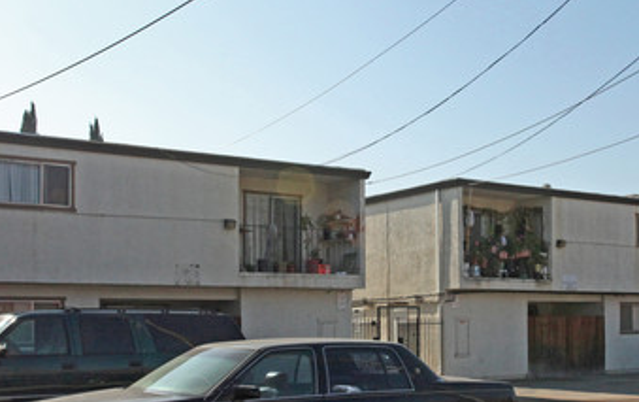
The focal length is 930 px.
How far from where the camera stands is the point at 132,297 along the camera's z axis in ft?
65.7

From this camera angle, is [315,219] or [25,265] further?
[315,219]

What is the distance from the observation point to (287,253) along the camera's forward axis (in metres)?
23.0

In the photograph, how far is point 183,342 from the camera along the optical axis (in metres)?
13.3

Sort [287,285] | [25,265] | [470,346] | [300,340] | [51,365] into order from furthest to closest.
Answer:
[470,346] > [287,285] > [25,265] > [51,365] > [300,340]

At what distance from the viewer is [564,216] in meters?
27.6

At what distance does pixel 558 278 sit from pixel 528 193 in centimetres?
263

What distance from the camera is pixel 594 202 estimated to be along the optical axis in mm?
28448

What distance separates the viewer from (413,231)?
26.5 m

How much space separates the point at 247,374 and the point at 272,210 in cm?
1492

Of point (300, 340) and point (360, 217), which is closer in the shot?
point (300, 340)

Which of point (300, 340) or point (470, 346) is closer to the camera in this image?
point (300, 340)

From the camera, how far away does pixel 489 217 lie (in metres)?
28.2

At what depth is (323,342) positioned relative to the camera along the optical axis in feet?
29.1

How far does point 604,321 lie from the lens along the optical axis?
93.7 feet

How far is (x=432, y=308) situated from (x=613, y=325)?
23.7ft

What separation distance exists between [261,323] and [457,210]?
6.54m

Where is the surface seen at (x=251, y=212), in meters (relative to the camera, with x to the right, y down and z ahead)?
(-1.65, 0.28, 22.83)

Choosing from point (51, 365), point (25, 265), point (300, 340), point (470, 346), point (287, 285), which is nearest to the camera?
point (300, 340)

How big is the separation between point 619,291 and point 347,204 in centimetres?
1055

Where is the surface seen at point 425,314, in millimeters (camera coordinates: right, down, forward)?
(2903, 3110, 25549)

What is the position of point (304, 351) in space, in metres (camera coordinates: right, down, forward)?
(-0.14, 1.41, 8.71)

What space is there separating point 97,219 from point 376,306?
10.6 meters
